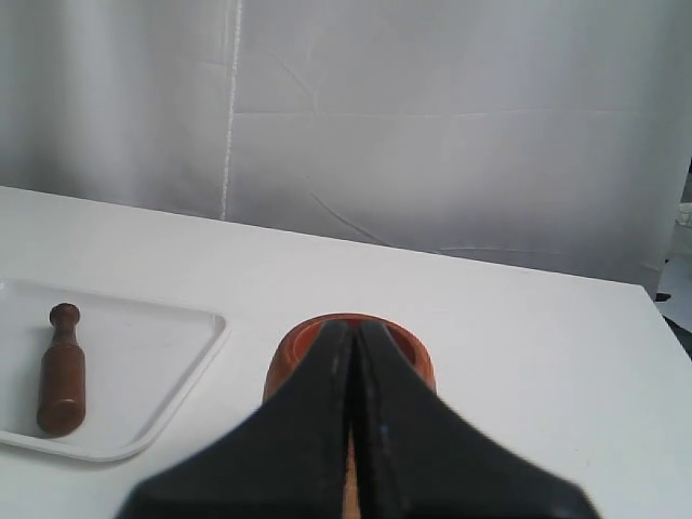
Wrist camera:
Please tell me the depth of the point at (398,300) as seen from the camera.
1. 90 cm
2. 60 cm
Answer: 2
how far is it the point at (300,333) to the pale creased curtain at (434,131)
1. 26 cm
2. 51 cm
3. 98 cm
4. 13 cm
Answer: 2
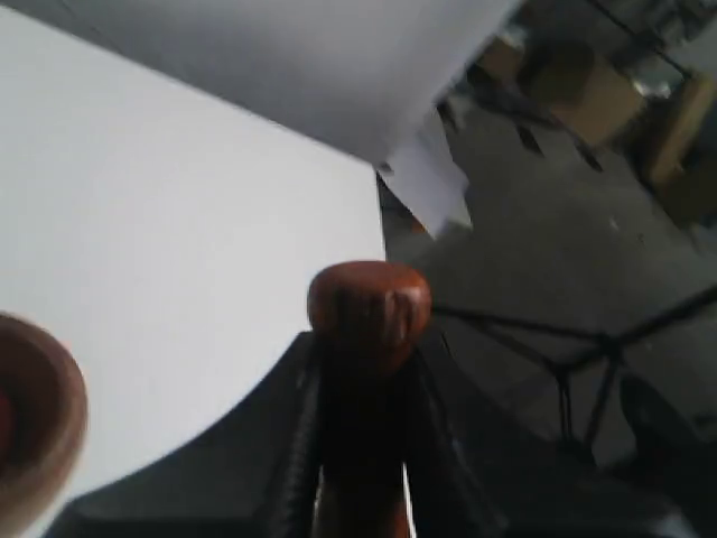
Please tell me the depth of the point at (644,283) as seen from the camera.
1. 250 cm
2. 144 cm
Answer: 1
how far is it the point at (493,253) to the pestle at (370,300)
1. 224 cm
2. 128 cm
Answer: 1
